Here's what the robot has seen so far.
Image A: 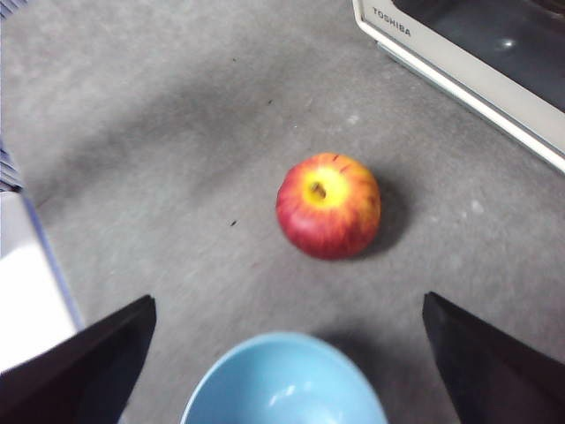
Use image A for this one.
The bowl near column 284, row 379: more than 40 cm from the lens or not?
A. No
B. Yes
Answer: A
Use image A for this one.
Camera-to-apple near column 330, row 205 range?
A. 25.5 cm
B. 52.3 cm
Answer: A
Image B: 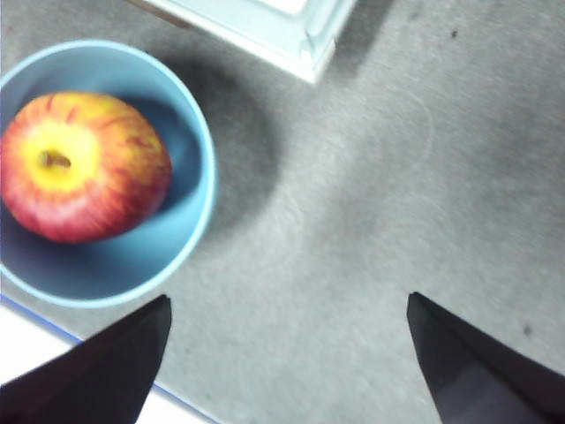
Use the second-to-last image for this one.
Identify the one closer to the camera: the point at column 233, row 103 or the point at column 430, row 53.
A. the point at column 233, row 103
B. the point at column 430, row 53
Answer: B
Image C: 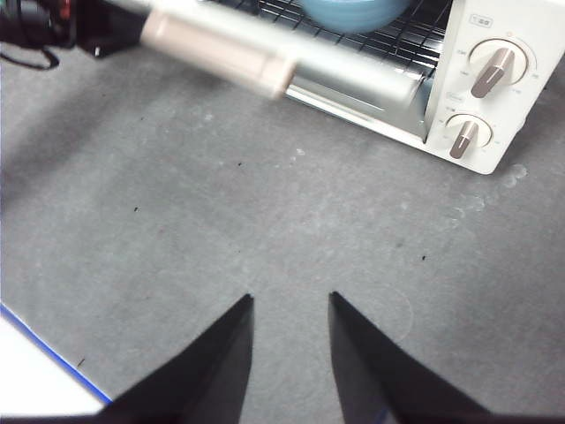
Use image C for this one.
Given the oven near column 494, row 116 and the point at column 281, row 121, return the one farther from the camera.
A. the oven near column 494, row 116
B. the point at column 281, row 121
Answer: B
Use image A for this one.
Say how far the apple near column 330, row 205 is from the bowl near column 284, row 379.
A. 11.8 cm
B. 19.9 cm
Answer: A
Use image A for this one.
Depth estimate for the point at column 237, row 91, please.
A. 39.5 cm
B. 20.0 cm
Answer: A
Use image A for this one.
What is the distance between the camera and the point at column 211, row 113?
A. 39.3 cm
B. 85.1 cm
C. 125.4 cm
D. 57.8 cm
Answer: A
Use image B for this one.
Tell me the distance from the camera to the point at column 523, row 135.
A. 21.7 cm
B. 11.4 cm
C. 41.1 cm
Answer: A
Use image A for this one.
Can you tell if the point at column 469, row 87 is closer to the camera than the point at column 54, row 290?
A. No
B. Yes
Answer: B
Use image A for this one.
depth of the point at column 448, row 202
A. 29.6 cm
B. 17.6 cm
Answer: A
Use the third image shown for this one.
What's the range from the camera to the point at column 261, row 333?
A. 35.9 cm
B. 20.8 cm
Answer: A
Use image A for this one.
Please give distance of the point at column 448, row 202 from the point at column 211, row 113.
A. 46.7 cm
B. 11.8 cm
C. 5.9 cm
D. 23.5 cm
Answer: D
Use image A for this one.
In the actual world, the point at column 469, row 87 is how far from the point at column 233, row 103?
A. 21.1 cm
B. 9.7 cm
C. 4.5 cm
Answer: A
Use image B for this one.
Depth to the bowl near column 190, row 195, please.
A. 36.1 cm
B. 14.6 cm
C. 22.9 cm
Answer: C
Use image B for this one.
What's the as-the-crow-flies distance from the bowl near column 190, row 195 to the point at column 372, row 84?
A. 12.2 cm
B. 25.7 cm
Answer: A
